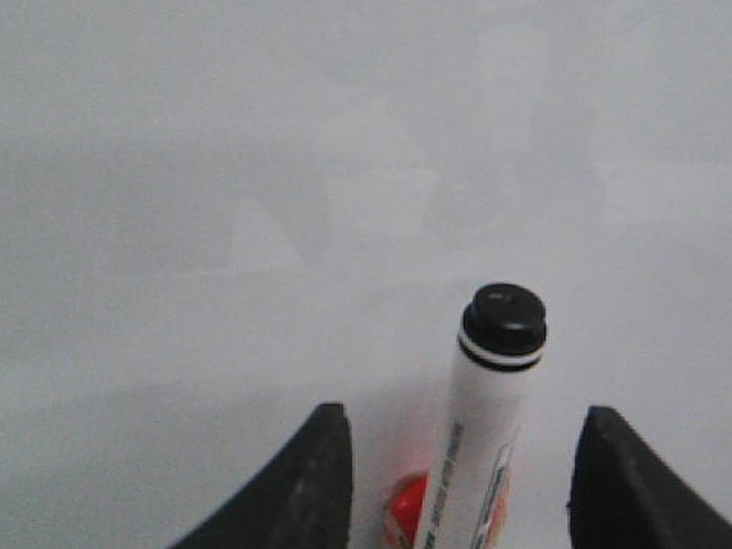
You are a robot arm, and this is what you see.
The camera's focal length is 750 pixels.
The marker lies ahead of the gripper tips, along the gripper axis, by 2.8cm.
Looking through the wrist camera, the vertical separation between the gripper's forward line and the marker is 0.9cm up.
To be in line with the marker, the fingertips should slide 0.7cm to the right.
